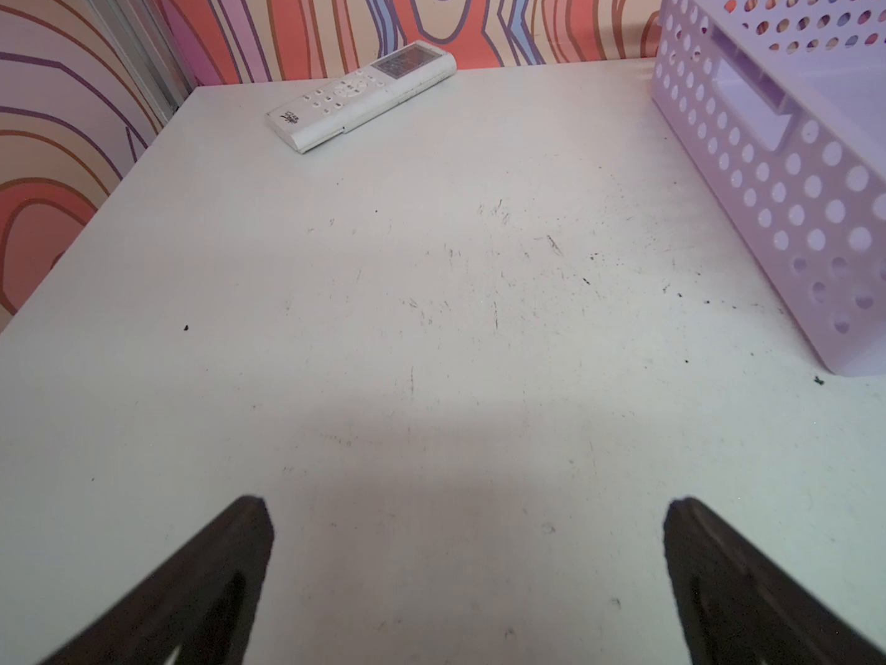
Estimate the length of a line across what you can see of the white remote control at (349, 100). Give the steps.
Physical size ≈ 15.5 cm
Edges: (278, 135), (448, 54)
Size in the image = √((448 − 278)² + (135 − 54)²) = 188 px
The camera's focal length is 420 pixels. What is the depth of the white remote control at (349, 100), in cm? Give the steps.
Distance = focal length × physical size / size in the image = 420 × 15.5 / 188 = 34.6 cm
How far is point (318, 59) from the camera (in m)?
0.408
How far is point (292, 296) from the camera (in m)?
0.233
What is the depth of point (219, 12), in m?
0.383
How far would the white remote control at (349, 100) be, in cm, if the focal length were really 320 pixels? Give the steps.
Distance = focal length × physical size / size in the image = 320 × 15.5 / 188 = 26.4 cm
